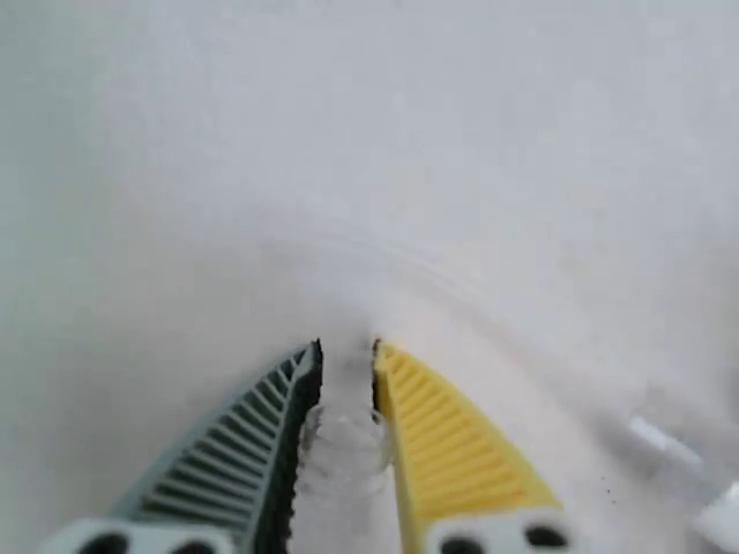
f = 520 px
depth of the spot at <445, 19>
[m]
0.116 m
